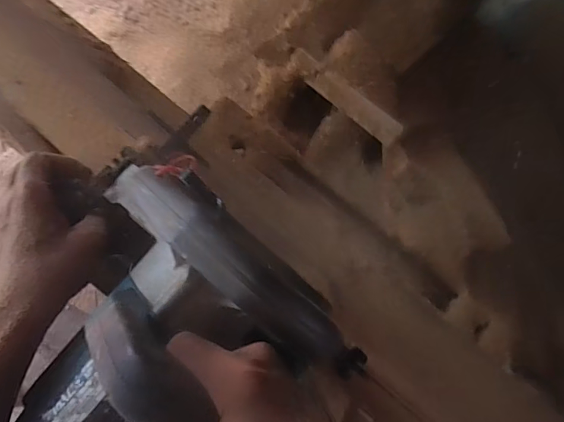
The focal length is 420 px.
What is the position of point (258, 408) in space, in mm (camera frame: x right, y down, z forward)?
(-12, 104, 221)

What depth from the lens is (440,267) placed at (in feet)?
1.88

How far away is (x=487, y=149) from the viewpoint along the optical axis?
1.37 meters

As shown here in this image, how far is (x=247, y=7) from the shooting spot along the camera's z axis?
1006 mm

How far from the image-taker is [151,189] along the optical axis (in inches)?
10.94

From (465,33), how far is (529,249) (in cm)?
72.5

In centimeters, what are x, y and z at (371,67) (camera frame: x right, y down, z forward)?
(13.2, -21.1, 61.4)

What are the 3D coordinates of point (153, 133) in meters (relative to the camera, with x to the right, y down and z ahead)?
(-0.120, -0.073, 0.388)

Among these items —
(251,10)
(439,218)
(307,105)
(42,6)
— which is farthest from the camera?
(251,10)

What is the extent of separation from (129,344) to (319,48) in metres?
0.62

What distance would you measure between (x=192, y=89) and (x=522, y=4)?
85.6 centimetres

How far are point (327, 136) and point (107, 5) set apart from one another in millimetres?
658

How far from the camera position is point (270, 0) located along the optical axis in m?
1.02

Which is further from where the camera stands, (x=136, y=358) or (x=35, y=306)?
(x=35, y=306)

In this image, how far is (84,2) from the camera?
107.2 centimetres

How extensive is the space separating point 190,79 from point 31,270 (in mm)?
852

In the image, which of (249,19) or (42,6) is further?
(249,19)

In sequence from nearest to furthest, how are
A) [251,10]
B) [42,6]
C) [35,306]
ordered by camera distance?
[35,306], [42,6], [251,10]

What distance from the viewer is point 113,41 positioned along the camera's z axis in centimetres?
108.4

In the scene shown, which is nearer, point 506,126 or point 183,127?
point 183,127

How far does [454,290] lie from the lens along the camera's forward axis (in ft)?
1.93

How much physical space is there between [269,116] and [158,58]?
1.961ft

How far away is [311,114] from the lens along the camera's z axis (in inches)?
29.00
